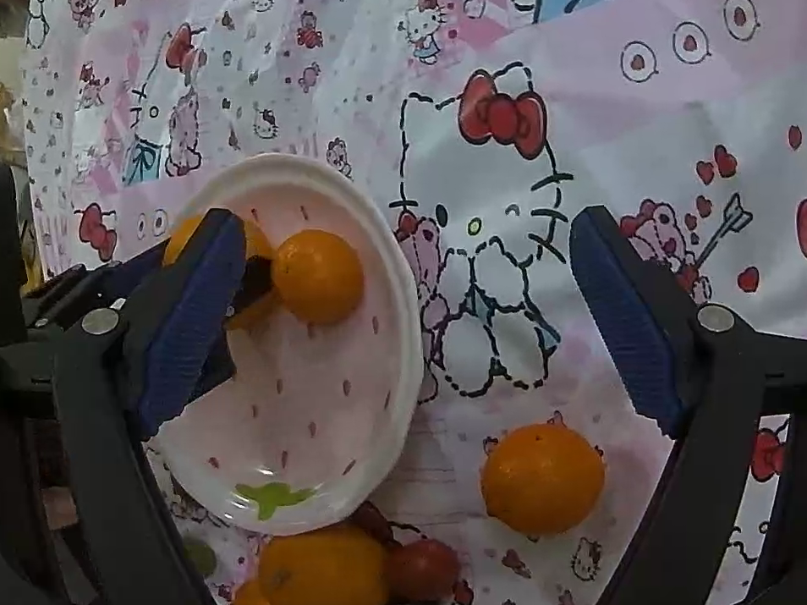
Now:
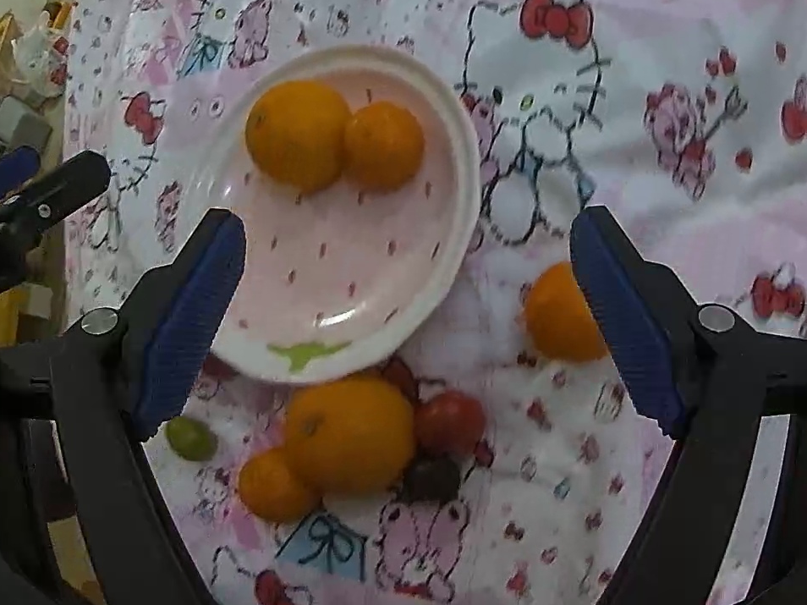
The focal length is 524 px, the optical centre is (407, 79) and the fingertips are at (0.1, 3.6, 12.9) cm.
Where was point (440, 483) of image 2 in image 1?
out of view
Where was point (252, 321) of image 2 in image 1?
[221, 459]
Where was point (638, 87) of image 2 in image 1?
[609, 207]
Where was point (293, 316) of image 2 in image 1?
[259, 455]
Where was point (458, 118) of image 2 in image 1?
[392, 253]
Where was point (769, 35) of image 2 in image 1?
[779, 117]
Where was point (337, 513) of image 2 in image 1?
out of view
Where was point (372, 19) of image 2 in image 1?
[302, 112]
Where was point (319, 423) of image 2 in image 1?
[287, 577]
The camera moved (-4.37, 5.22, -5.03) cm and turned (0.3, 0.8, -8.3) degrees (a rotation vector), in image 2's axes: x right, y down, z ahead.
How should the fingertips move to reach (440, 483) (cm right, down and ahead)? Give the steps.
In image 1: out of view, so can't triangulate
Depth by eye: about 17.5 cm
Right of the camera: about 1.4 cm
Down from the camera: about 17.4 cm
Offset = (right, down, depth) - fingertips = (1.4, 17.4, 17.5) - (0.1, 3.6, 12.9) = (1.3, 13.8, 4.6) cm
If I closed now, would that point be between the fingertips? no
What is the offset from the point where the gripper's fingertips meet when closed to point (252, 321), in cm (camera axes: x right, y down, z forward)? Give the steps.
In image 1: (221, 459)
Lens distortion: too large to triangulate
Depth by eye: about 26.1 cm
Right of the camera: about -8.7 cm
Down from the camera: about 13.5 cm
Offset = (right, down, depth) - fingertips = (-8.7, 13.5, 26.1) - (0.1, 3.6, 12.9) = (-8.8, 9.9, 13.2) cm
If I closed now, would that point be between the fingertips? no
